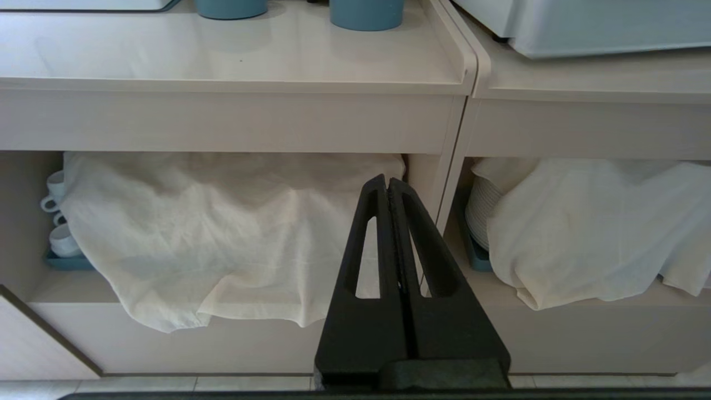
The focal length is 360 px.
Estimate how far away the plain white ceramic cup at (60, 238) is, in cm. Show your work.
Real span ≈ 7.1 cm
Endpoints: (55, 228), (69, 256)
Apparent span = sqrt((69 - 55)^2 + (256 - 228)^2) = 31 px
Distance from the camera = focal length * real span / apparent span = 360 * 7.1 / 31 = 82.5 cm
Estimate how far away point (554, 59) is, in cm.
49.2
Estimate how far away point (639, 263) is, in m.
0.753
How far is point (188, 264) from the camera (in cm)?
77.2
